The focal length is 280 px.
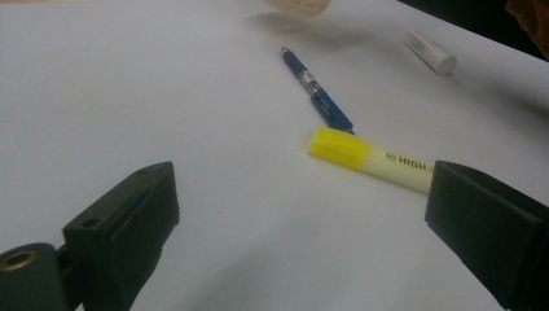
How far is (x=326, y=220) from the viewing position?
0.558 ft

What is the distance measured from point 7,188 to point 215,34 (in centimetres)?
24.6

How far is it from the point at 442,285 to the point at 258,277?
10.1 centimetres

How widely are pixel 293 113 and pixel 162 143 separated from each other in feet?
0.355

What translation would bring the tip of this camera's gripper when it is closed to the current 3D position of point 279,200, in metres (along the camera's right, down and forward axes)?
(-0.007, 0.020, 0.062)

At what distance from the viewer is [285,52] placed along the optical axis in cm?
30.1

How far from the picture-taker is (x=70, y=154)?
6.84 inches

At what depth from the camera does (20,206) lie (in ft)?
0.478

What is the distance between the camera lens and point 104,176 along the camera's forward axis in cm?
16.7

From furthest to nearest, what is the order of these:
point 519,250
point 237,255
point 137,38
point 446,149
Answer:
point 137,38, point 446,149, point 237,255, point 519,250

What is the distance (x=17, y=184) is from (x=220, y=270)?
12.3 cm

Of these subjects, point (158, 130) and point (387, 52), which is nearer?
point (158, 130)

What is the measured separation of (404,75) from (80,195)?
0.336m

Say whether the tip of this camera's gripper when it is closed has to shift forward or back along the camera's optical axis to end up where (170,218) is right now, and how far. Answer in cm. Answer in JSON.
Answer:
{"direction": "back", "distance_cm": 2.8}

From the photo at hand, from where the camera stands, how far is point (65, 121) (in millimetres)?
193

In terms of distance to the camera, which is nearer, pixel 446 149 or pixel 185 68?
pixel 446 149

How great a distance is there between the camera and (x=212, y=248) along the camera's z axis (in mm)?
147

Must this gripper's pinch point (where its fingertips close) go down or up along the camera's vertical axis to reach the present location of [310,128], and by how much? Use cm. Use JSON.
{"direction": "up", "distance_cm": 2.9}

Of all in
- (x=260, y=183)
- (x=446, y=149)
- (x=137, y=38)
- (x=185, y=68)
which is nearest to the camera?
(x=260, y=183)

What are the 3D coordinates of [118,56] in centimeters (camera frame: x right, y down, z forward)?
(-14.6, -9.3, 26.0)

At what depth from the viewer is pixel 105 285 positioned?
0.059 m

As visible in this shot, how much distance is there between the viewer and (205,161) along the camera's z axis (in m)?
0.188

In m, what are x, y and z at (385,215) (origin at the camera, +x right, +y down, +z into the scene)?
(0.071, 0.038, 0.180)

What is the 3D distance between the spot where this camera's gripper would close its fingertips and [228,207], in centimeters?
6.8

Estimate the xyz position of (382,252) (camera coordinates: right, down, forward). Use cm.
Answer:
(6.2, 5.5, 16.1)

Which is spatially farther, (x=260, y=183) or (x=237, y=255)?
(x=260, y=183)

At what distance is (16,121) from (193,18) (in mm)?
227
